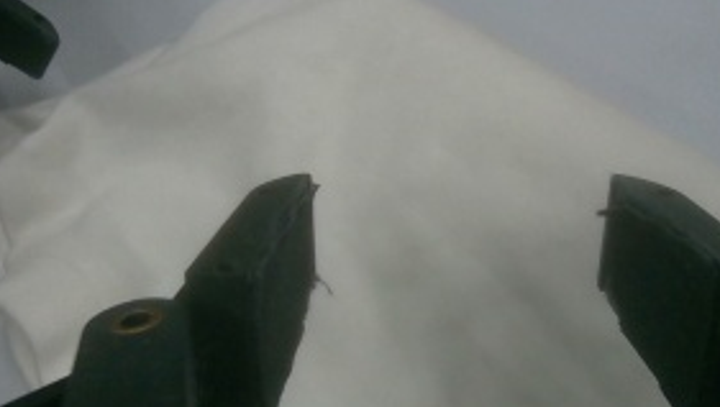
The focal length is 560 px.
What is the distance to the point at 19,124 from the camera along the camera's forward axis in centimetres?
23.7

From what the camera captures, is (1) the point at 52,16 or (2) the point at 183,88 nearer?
(2) the point at 183,88

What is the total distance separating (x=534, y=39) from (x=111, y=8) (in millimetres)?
205

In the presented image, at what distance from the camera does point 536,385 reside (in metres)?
0.142

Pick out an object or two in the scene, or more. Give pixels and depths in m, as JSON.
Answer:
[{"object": "cloth", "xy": [457, 254], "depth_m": 0.167}]

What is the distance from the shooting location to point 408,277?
6.49 inches

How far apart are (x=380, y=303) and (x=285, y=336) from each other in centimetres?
8.2

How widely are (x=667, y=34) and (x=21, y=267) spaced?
0.250m

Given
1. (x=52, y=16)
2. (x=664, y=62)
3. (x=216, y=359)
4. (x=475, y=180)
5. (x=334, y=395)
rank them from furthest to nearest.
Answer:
(x=52, y=16) > (x=664, y=62) > (x=475, y=180) > (x=334, y=395) > (x=216, y=359)

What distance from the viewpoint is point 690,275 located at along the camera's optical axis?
73 millimetres

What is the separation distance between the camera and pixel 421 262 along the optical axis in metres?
0.167

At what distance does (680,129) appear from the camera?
7.18 inches

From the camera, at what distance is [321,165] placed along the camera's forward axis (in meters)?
0.179

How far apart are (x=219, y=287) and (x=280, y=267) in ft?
0.039

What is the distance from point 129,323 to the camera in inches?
2.69

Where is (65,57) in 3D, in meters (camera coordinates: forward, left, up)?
(0.261, 0.133, 0.067)

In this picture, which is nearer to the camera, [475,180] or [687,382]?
[687,382]

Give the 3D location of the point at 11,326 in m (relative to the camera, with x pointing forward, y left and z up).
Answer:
(0.177, 0.104, -0.037)
